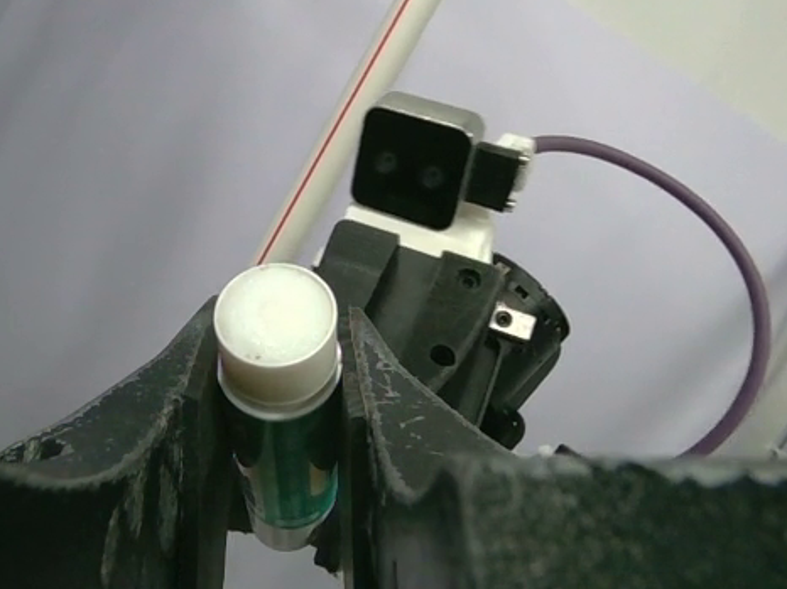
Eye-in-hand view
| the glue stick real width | 0.6 in |
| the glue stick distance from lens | 4.2 in |
